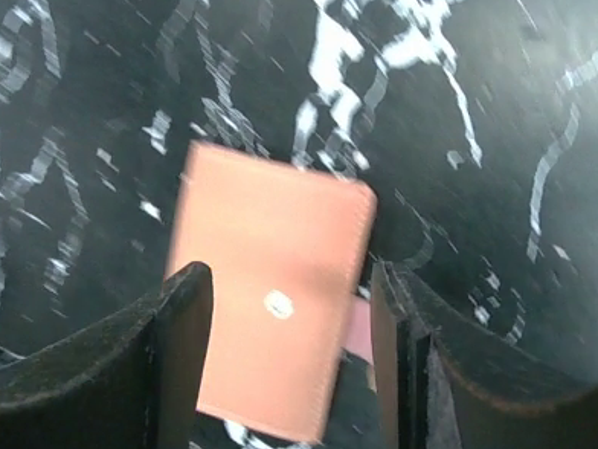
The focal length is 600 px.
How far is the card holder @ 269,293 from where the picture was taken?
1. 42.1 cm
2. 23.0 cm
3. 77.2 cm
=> 2
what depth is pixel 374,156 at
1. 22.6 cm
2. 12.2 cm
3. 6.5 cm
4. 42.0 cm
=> 1
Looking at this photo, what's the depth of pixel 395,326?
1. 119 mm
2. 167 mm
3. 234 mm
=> 1
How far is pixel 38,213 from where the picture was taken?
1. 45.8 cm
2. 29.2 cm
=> 2
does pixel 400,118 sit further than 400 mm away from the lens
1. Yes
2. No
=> 2
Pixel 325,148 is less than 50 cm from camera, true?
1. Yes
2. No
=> 1
